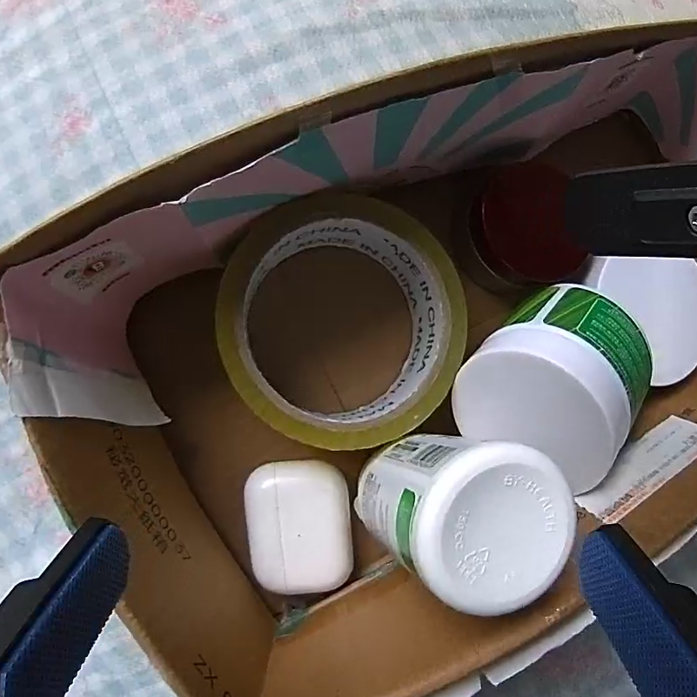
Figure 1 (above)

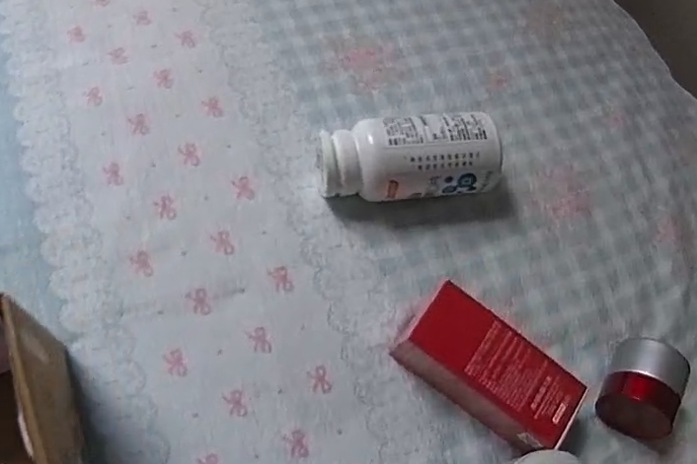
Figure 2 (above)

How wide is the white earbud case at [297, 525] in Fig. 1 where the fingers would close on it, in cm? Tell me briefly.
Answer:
4 centimetres, roughly.
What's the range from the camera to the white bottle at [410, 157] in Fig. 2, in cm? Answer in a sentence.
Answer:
The white bottle at [410, 157] in Fig. 2 sits about 33 centimetres away.
